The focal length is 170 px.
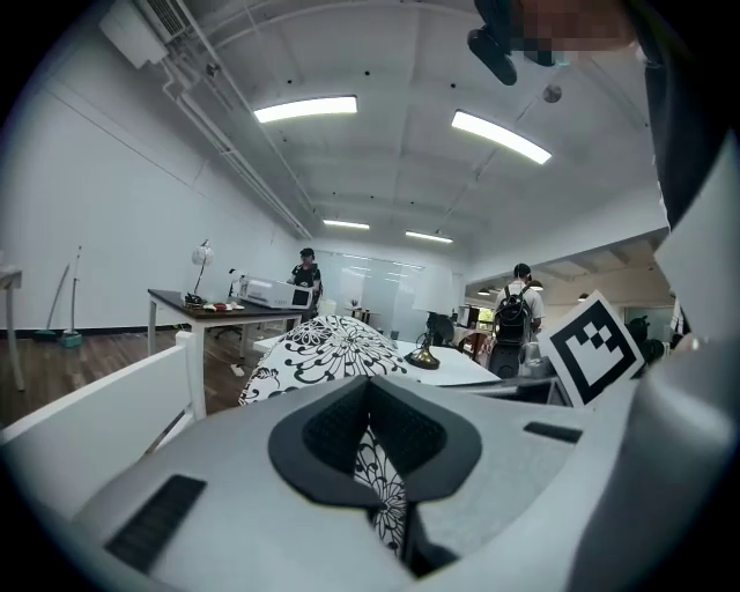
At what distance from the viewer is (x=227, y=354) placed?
5.854ft

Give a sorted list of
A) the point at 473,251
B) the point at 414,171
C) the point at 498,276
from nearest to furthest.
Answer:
the point at 414,171
the point at 498,276
the point at 473,251

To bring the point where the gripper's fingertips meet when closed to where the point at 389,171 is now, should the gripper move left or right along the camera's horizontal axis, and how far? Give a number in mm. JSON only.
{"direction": "right", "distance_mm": 423}

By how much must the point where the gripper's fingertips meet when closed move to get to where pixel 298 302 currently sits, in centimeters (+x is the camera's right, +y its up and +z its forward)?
(-77.0, -4.5, 170.5)

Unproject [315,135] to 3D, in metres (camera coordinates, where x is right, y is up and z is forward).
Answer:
(-0.986, 2.885, 2.464)

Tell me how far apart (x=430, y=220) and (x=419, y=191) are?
1.160 m

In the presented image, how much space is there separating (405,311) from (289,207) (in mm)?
4371

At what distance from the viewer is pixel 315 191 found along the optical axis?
437.9cm

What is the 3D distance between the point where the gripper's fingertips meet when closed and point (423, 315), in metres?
5.286

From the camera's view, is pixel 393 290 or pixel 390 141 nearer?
pixel 390 141

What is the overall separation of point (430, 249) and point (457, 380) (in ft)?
17.153

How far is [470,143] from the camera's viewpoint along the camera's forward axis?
211.5 centimetres

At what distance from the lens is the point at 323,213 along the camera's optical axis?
209.03 inches

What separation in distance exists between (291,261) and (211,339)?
144.71 inches

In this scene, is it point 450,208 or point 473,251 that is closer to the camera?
point 450,208

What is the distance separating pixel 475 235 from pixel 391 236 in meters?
2.771

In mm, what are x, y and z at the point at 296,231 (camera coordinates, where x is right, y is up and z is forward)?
(-2366, 2014, 5281)

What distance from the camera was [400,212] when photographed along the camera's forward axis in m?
4.484

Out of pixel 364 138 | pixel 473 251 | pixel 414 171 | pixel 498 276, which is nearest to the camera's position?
pixel 364 138

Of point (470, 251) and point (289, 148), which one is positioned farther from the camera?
point (470, 251)

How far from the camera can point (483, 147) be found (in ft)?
6.828

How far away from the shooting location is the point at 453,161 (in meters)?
2.612

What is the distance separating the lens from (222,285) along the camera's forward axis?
8.965 feet

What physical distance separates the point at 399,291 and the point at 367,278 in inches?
41.81

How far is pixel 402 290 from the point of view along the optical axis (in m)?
5.143

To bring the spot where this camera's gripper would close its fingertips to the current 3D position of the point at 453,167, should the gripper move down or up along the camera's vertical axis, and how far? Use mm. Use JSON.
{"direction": "up", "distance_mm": 2513}

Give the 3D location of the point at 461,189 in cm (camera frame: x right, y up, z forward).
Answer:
(209.3, 235.7, 331.7)
